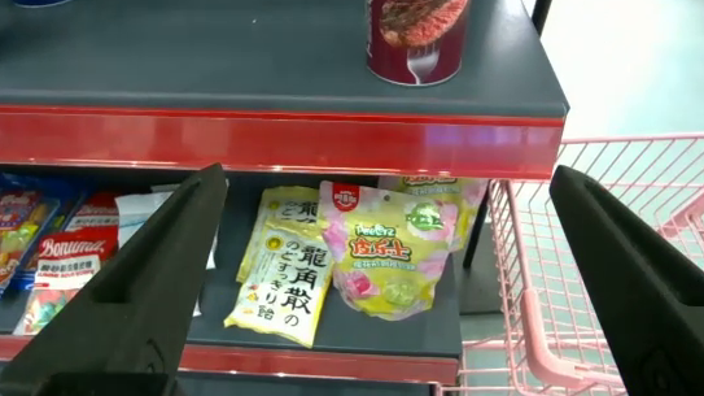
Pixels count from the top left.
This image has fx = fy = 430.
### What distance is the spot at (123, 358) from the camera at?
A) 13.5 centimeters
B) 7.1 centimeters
B)

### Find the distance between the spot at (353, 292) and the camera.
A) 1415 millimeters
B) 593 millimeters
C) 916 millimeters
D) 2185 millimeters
B)

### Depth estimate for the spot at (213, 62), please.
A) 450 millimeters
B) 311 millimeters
B)

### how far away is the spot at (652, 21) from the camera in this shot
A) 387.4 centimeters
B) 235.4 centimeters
B)

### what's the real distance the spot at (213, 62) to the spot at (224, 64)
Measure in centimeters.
1.0 centimeters.

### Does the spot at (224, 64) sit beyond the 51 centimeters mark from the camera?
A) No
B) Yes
A)

